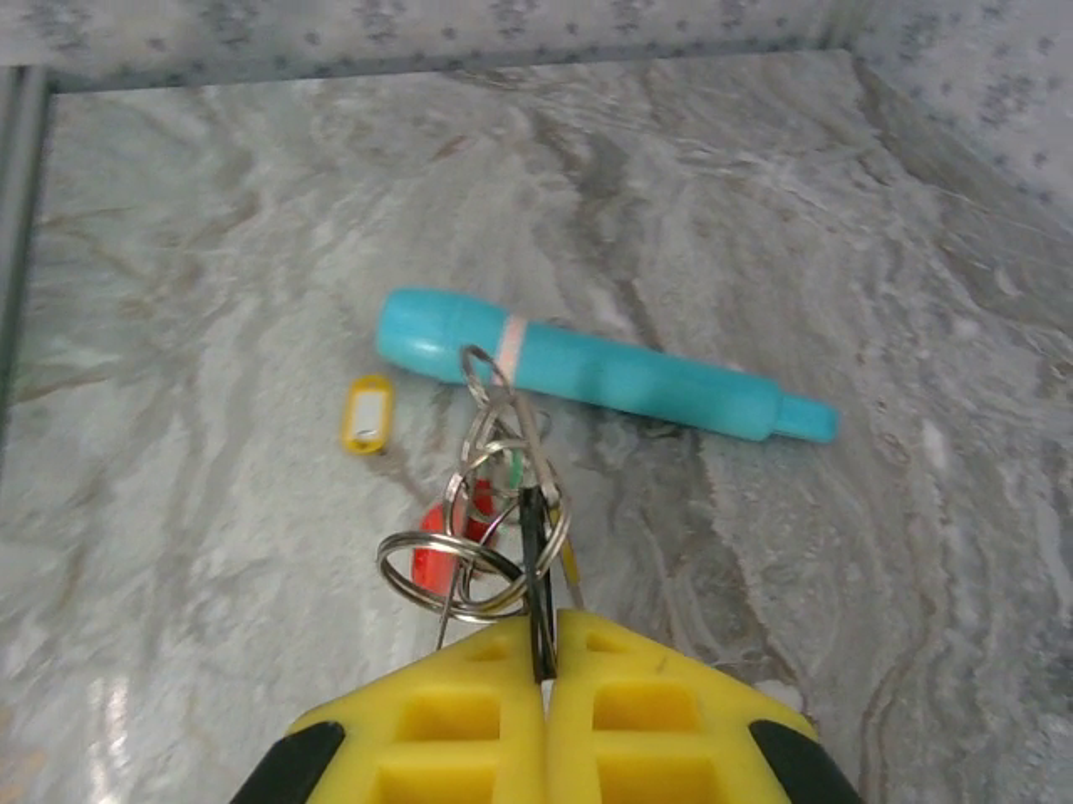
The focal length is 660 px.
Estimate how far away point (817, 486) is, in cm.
32.9
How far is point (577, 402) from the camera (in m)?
0.34
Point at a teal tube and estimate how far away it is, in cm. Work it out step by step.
Location: (587, 372)
Edges: (377, 322), (836, 414)
Apparent size = √((836 - 377)² + (414 - 322)²) = 468 px
Physical size ≈ 23.3 cm
Distance from the camera = focal length · physical size / apparent size = 660 · 23.3 / 468 = 32.9 cm
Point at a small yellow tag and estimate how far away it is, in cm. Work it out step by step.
Location: (368, 414)
Edges: (343, 412), (393, 418)
Apparent size = √((393 - 343)² + (418 - 412)²) = 50 px
Physical size ≈ 2.5 cm
Distance from the camera = focal length · physical size / apparent size = 660 · 2.5 / 50 = 33.0 cm
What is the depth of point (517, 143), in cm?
49.1
